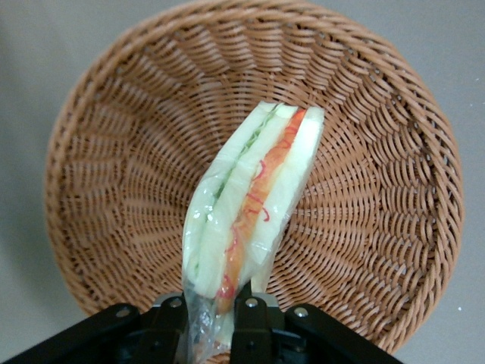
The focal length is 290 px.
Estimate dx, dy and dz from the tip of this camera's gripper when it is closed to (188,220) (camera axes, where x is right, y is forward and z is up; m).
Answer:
(-0.015, -0.018, 0.035)

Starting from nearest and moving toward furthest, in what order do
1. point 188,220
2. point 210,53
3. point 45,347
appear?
1. point 45,347
2. point 188,220
3. point 210,53

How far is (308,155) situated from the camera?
16.9cm

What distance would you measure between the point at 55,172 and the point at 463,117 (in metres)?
0.312

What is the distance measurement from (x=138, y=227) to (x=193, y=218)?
0.441 feet

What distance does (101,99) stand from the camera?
0.207 metres

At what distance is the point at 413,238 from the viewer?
20.9 centimetres

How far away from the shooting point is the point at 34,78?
0.836 feet

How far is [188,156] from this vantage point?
243 mm

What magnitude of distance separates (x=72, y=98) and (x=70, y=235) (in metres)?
0.103

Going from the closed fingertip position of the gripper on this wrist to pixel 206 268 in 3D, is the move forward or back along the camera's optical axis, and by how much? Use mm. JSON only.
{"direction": "back", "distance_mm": 29}

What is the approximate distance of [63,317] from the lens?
0.301 metres

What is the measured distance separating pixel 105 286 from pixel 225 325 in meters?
0.153

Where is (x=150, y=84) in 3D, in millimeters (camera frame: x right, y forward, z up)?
(-70, 219, 76)

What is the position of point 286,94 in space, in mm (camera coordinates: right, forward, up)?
(32, 224, 70)

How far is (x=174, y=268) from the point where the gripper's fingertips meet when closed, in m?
0.111

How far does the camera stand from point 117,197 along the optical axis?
0.833ft

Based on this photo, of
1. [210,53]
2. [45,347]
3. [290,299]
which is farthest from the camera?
[290,299]

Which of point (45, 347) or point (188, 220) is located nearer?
point (45, 347)

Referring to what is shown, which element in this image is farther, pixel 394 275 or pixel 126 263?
pixel 126 263

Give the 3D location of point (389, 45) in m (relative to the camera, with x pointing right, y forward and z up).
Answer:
(0.087, 0.175, 0.084)

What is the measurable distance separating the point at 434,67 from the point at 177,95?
20.1 cm

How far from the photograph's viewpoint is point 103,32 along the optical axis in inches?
9.52

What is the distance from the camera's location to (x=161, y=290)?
26.5 cm

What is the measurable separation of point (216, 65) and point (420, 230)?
0.188 meters

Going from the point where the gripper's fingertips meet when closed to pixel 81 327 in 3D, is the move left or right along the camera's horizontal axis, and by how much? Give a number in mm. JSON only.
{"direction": "left", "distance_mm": 44}

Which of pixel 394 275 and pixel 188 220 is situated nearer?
pixel 188 220
